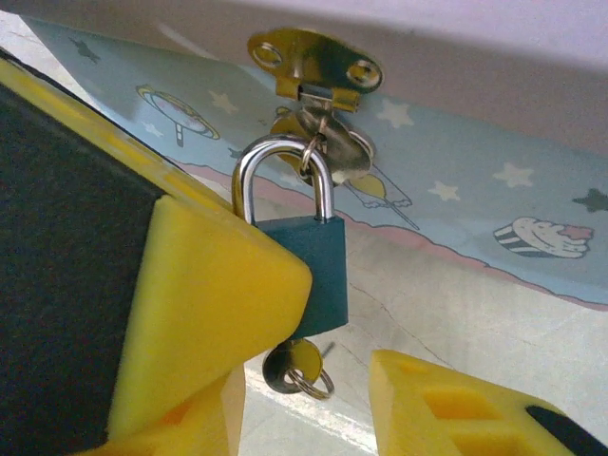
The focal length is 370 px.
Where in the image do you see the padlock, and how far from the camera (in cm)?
(313, 271), 7.7 cm

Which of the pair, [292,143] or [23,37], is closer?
[292,143]

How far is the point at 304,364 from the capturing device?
0.082 metres

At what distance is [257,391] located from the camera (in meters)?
0.167

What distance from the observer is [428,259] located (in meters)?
0.152

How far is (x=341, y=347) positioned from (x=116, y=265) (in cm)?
12.9

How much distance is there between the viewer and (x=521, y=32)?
49mm

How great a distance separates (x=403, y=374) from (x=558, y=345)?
10.0cm

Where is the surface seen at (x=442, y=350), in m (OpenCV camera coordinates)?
(0.057, 0.048, 0.149)

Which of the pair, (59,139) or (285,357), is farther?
(285,357)

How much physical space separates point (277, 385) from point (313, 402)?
8.8 cm

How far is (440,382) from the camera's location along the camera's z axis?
7.2cm

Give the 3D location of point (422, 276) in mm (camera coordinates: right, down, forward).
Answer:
(50, 20, 153)

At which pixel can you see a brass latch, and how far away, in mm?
(316, 62), 66 mm

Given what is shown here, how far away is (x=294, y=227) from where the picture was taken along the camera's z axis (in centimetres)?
7.4

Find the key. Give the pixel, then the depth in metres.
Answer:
(296, 369), 0.082 metres

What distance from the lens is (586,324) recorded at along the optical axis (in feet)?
0.450

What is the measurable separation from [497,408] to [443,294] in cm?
9.1

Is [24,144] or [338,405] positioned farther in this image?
[338,405]

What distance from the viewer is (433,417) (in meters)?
0.061
